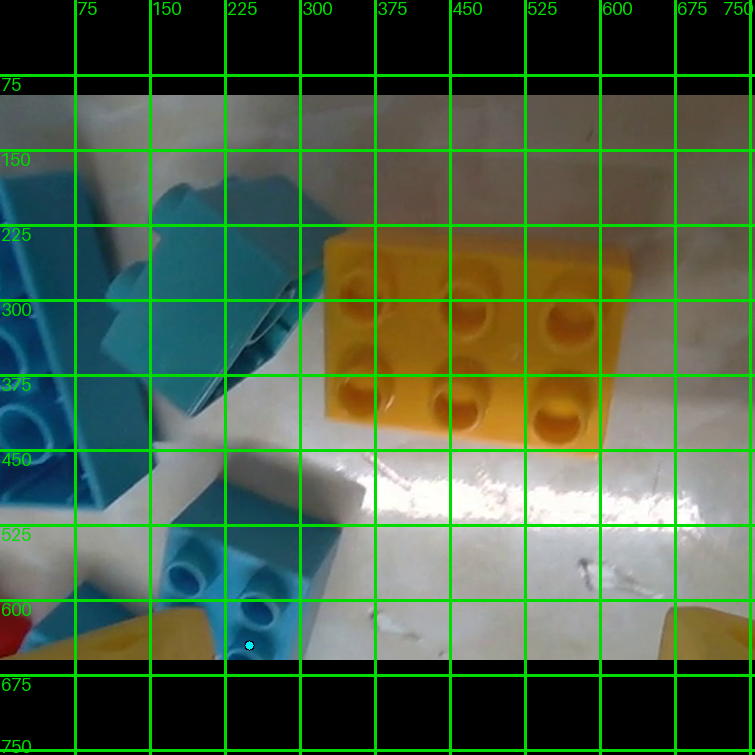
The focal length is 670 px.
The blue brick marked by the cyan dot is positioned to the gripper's left.
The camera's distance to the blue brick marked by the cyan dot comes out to 13.9 cm.
